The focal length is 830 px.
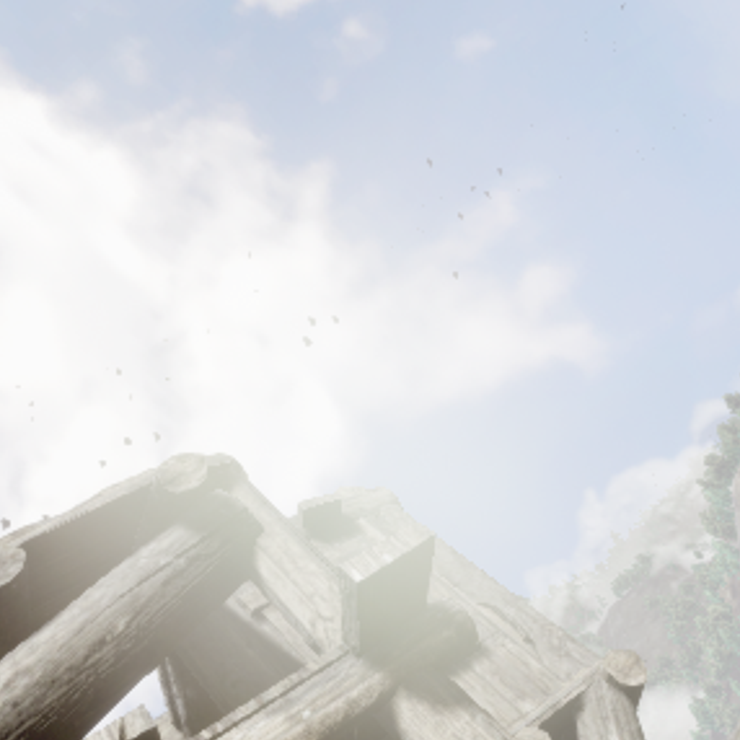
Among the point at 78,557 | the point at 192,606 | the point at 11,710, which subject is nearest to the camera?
the point at 11,710

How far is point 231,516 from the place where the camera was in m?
4.82

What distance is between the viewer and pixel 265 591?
478 cm

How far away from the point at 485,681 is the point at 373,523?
6.20 ft

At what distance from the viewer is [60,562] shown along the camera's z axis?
16.7 feet

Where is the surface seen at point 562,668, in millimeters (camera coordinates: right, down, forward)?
(1474, 2412, 6868)

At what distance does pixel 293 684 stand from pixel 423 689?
629 mm

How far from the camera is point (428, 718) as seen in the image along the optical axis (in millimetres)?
3964

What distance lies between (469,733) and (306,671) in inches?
31.8

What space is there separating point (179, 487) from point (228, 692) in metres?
2.60

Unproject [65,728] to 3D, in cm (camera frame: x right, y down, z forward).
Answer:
(-152, 179, 388)

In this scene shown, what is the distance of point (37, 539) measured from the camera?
4.41 m

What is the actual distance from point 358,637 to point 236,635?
10.1ft

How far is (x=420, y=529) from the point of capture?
408 cm

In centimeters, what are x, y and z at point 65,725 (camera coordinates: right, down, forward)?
(-152, 177, 388)

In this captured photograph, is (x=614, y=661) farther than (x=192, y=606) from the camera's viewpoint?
Yes

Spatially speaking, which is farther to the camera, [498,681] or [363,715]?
[498,681]

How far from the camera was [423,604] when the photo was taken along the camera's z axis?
436 cm

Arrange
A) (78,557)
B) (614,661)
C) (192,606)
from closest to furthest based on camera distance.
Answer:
1. (192,606)
2. (78,557)
3. (614,661)

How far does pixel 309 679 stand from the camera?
4.07 m

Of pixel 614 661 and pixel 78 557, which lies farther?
pixel 614 661

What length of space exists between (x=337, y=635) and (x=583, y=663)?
10.6ft

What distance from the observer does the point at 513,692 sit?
6.74 meters
